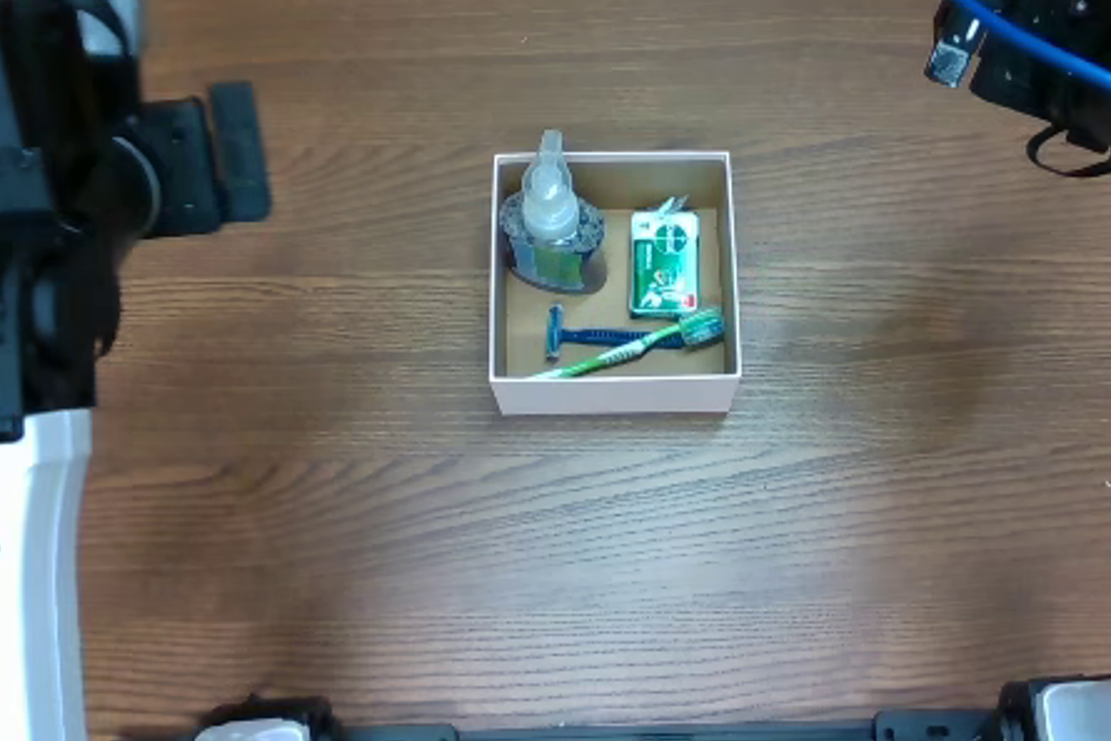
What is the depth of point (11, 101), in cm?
39.7
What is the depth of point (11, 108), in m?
0.397
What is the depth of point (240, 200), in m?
0.567
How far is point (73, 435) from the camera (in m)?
0.393
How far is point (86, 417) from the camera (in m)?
0.405
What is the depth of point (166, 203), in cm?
54.2
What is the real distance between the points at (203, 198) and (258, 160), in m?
0.034
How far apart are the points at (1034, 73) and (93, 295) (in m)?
0.482
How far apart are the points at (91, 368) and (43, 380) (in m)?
0.037
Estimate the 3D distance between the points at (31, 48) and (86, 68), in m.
0.027
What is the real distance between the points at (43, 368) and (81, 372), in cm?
2.8
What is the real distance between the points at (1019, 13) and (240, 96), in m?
0.408
